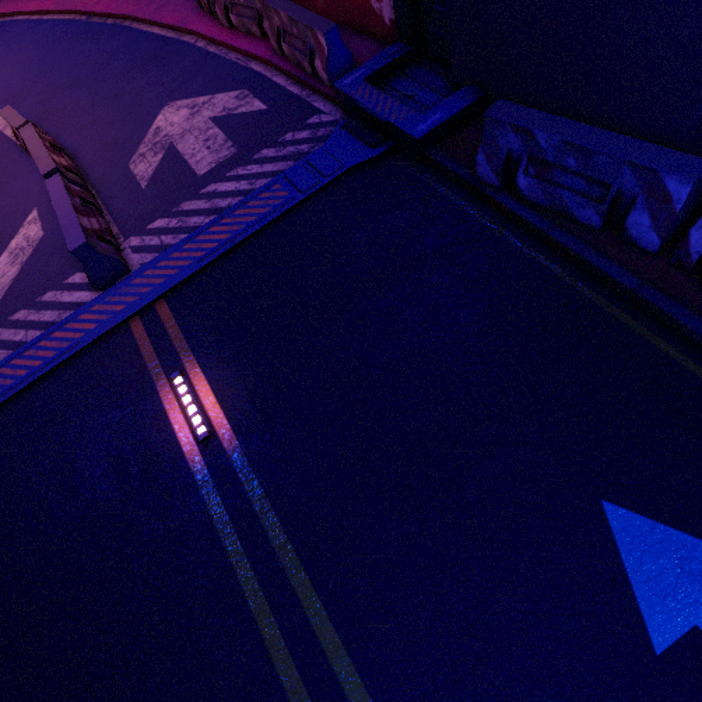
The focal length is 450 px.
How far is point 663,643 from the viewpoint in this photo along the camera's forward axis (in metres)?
3.53

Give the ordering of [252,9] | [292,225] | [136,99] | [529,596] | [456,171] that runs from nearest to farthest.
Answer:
[529,596]
[456,171]
[292,225]
[252,9]
[136,99]

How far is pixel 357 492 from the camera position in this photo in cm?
474

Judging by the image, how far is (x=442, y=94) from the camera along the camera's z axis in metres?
7.56

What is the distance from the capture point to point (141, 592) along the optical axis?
187 inches

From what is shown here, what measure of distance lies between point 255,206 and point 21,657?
6758 millimetres

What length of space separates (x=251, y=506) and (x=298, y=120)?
715 centimetres

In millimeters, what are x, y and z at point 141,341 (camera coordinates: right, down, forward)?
(-3181, -127, 6711)

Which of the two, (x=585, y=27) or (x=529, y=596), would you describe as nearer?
(x=529, y=596)

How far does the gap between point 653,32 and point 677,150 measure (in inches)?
46.8

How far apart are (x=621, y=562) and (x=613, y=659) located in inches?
29.5

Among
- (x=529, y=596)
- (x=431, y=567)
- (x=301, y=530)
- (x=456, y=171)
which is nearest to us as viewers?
(x=529, y=596)

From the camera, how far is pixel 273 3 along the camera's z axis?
9.12 m

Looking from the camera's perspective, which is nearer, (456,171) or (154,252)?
(456,171)

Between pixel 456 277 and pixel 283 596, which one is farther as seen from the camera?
pixel 456 277

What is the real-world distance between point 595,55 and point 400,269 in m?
3.14

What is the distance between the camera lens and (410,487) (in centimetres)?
464

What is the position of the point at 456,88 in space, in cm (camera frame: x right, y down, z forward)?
(170, -425, 749)

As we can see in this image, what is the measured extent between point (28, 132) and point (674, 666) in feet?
43.3

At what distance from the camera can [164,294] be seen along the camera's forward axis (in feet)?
23.2

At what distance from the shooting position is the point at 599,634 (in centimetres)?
366

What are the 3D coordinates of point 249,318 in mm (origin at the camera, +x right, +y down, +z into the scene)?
(-1466, -461, 6406)

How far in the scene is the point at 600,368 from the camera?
479cm
